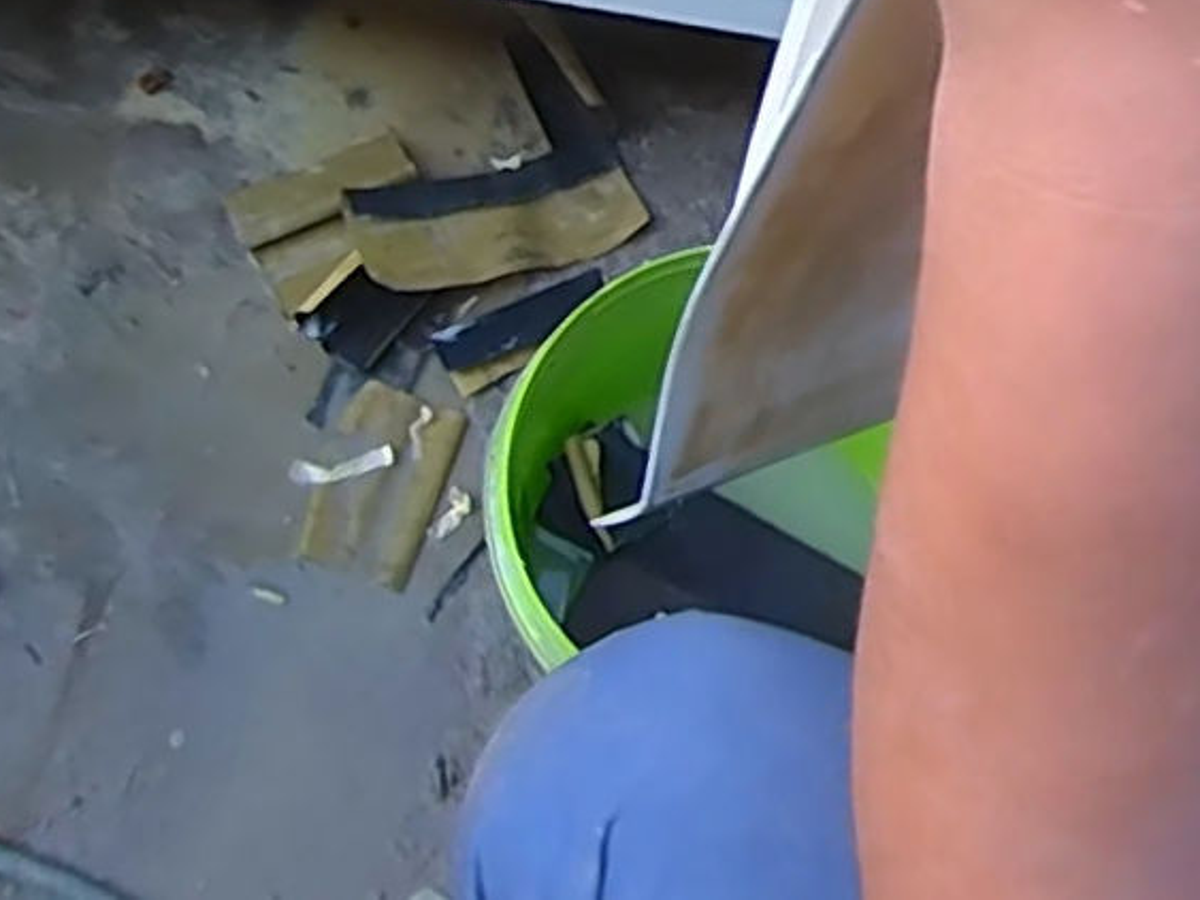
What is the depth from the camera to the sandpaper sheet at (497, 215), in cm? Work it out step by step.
Edges: (356, 249), (636, 187)
Actual size parallel to the image plane ≈ 22.5 cm
Size in the image = √((636 − 356)² + (249 − 187)²) = 287 px
Focal length ≈ 1240 px
Distance = focal length × actual size / size in the image = 1240 × 22.5 / 287 = 97.2 cm
